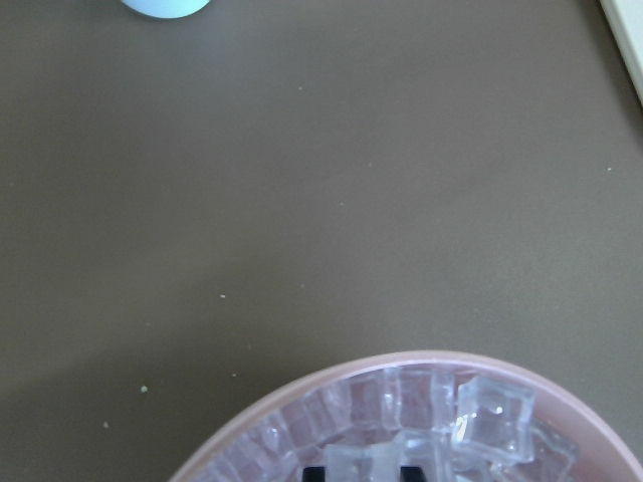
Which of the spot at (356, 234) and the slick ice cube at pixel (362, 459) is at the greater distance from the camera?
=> the spot at (356, 234)
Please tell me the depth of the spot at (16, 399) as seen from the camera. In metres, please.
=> 0.204 metres
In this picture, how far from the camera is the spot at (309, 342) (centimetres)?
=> 24.0 centimetres
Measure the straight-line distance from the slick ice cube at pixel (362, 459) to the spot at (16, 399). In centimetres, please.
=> 15.4 centimetres
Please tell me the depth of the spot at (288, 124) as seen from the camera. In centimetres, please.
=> 25.2 centimetres
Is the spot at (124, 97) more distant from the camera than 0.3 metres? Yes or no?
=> no
